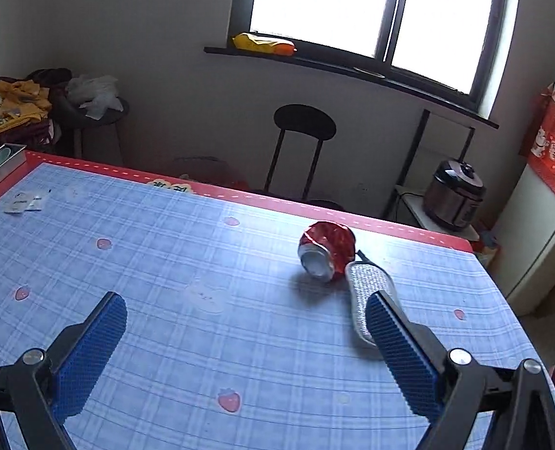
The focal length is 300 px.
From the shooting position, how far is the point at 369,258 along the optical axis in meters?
0.513

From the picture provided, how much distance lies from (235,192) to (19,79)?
0.981m

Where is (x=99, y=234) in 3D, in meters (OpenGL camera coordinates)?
(-0.287, -0.018, -0.423)

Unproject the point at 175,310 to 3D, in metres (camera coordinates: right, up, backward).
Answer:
(-0.129, -0.111, -0.358)

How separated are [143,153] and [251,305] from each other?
115.3cm

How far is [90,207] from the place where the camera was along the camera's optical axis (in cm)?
46.7

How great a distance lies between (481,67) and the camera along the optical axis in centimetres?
121.9

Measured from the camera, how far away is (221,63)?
3.491ft

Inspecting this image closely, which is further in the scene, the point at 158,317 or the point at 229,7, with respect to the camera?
the point at 229,7

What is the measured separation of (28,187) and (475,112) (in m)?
1.963

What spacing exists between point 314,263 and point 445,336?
25.0 centimetres

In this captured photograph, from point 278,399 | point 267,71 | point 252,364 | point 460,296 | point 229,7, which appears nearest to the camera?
point 278,399

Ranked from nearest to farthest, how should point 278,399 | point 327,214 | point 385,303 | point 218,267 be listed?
point 385,303 < point 278,399 < point 218,267 < point 327,214

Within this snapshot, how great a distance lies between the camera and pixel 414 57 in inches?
47.90

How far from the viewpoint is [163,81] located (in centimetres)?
108.3

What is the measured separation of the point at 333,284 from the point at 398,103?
3.651 ft

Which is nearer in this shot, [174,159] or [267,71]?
[267,71]

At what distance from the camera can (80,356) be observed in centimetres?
6.9

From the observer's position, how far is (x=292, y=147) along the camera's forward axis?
132.7cm

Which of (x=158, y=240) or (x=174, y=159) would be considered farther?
(x=174, y=159)

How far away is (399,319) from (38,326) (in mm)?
401

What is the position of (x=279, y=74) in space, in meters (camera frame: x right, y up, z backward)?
(0.018, 0.614, -1.116)

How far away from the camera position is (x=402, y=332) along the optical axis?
8.7 centimetres
